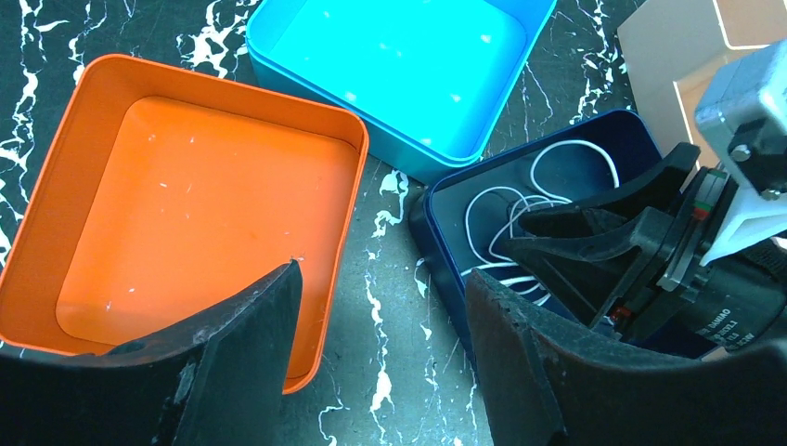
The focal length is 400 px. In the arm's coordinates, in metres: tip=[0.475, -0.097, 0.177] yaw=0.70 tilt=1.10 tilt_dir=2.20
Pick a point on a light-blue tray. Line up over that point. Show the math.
Light-blue tray: at (407, 56)
Where the gripper would land: (351, 295)
Error right in the image ≈ 0.044 m
Error up in the image ≈ 0.202 m
Image right, in the arm's axes = (cos(yaw), sin(yaw)) = (cos(0.70), sin(0.70)) = (0.765, 0.644)
Image up, in the arm's axes = (-sin(yaw), cos(yaw)) = (-0.644, 0.765)
Move = error right × image right + error up × image up = 0.044 × (0.765, 0.644) + 0.202 × (-0.644, 0.765) = (-0.096, 0.183) m
Goal = tip + move = (0.475, -0.097) + (-0.096, 0.183) = (0.379, 0.086) m
Distance to move = √((-0.096)² + 0.183²) = 0.207 m
Lined up to begin with (within 0.02 m)? 0.207 ≥ 0.02, so no
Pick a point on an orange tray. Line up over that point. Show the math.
Orange tray: at (213, 214)
Where the gripper would land: (351, 295)
Error right in the image ≈ -0.103 m
Error up in the image ≈ 0.058 m
Image right, in the arm's axes = (cos(yaw), sin(yaw)) = (cos(0.70), sin(0.70)) = (0.765, 0.644)
Image up, in the arm's axes = (-sin(yaw), cos(yaw)) = (-0.644, 0.765)
Move = error right × image right + error up × image up = -0.103 × (0.765, 0.644) + 0.058 × (-0.644, 0.765) = (-0.116, -0.022) m
Goal = tip + move = (0.475, -0.097) + (-0.116, -0.022) = (0.359, -0.119) m
Distance to move = √((-0.116)² + (-0.022)²) = 0.118 m
Lined up to begin with (within 0.02 m)? 0.118 ≥ 0.02, so no
